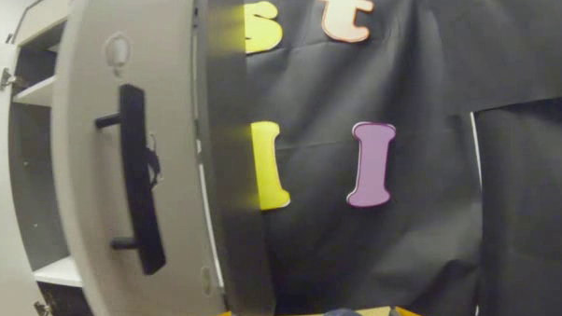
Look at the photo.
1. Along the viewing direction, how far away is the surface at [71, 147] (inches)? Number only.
6.0
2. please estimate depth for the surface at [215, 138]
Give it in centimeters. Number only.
41.5
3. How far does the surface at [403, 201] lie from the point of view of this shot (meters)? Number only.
0.873
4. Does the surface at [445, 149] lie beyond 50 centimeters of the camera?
yes
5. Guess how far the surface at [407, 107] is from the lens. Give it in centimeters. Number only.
88.4
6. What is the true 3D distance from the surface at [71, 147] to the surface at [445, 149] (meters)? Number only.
0.962
